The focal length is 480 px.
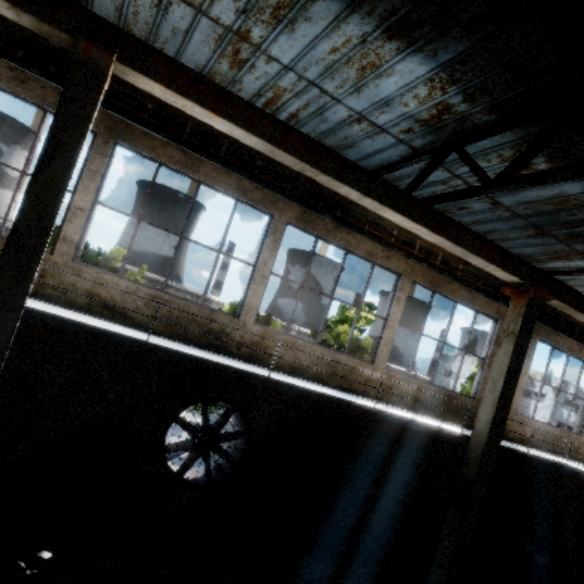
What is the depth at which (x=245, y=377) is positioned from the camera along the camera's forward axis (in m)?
8.78

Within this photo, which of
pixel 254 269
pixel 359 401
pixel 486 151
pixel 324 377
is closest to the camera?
pixel 486 151

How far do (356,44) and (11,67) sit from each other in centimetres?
637

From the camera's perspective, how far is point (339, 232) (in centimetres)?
1233

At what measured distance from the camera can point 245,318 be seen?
37.0 feet

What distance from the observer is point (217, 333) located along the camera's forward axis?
1100 centimetres

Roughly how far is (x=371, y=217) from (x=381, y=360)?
12.7ft

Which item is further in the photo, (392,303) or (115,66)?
(392,303)

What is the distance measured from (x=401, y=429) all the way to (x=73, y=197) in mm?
10103

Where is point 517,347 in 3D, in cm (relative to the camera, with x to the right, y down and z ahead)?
(522, 130, 1088)

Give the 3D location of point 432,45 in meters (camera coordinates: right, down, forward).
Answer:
(2.11, -3.66, 7.35)

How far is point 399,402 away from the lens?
13.3m

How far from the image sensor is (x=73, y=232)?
31.8 feet

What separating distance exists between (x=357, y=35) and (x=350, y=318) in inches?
995

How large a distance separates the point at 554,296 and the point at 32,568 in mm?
11557

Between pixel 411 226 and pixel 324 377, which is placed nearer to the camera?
pixel 411 226

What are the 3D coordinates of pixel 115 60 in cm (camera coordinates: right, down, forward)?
(-251, -329, 711)

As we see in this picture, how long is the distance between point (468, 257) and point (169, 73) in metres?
6.97

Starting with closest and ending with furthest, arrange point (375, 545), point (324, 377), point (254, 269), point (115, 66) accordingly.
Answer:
point (115, 66), point (254, 269), point (324, 377), point (375, 545)

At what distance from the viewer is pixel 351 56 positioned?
8.17 meters

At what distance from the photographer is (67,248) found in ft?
31.7

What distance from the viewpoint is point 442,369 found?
66612mm

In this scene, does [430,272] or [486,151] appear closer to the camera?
[486,151]
